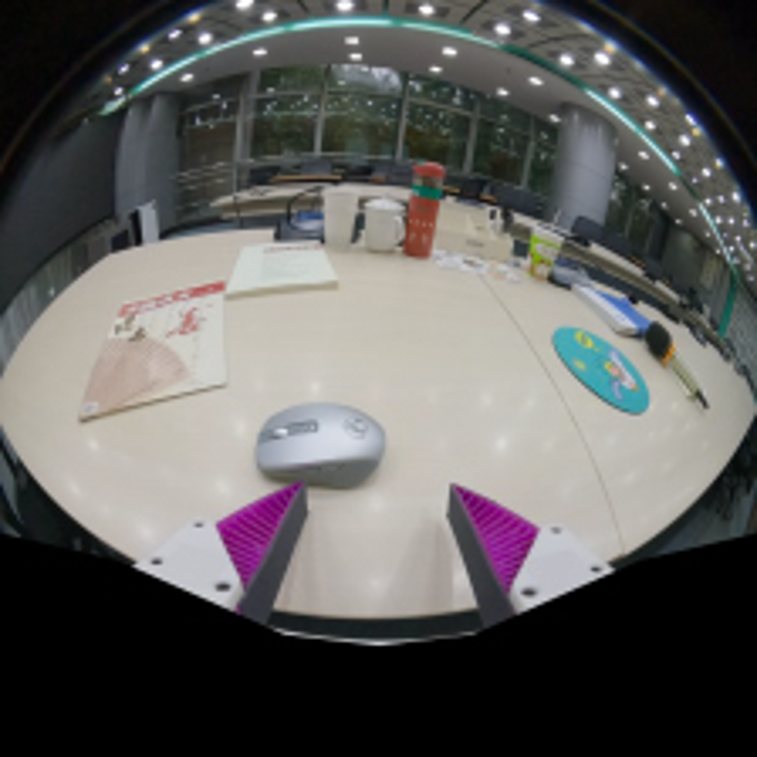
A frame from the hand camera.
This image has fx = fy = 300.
width (the grey mouse): 6.0 centimetres
depth reading for the grey mouse: 19.8 centimetres
